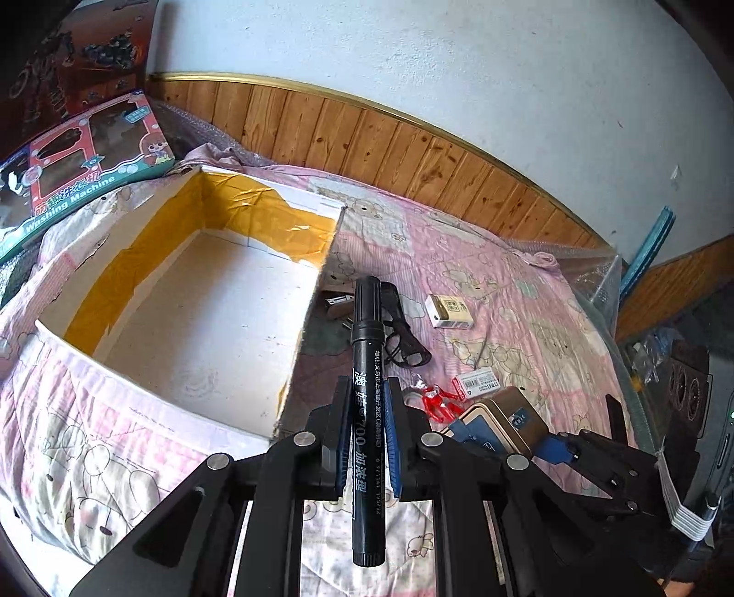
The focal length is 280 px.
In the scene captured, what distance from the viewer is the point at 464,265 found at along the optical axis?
616 mm

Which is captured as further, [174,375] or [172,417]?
[174,375]

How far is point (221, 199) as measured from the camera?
34.7 centimetres

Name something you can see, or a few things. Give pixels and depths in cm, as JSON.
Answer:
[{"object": "black marker pen", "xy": [367, 368], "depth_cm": 11.7}, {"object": "open cardboard box", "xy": [202, 294], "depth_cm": 32.1}]

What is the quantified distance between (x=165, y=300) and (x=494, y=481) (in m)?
0.377

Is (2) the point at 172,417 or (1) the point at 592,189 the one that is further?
(1) the point at 592,189

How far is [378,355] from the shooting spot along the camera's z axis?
12.1cm

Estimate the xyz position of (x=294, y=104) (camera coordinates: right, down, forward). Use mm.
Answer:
(-170, -483, 516)

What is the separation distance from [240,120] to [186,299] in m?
0.512

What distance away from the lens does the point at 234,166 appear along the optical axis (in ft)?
1.734

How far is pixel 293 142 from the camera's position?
1.928ft

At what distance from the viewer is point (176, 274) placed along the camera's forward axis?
1.059 ft

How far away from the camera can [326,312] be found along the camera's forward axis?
372mm

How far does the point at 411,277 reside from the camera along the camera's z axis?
0.503 m

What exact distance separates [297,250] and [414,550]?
0.417 metres

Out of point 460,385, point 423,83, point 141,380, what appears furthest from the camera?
point 423,83

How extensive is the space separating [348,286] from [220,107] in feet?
1.892

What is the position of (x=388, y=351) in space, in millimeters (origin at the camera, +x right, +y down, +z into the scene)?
(28, 53, 373)
